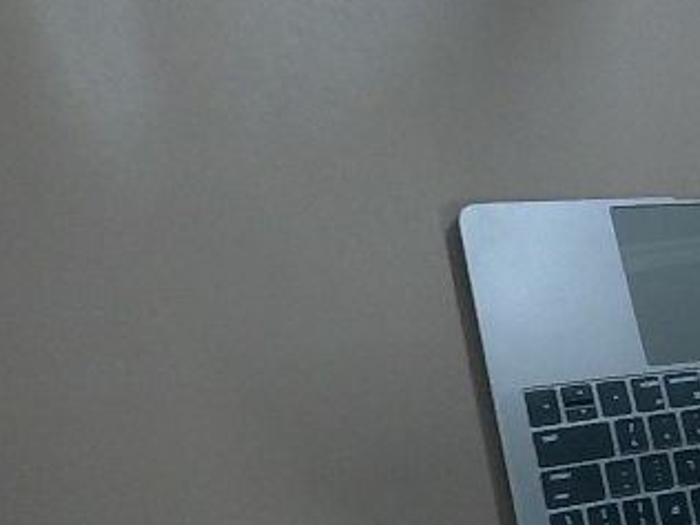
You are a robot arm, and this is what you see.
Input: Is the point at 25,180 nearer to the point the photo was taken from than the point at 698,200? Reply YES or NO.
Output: YES
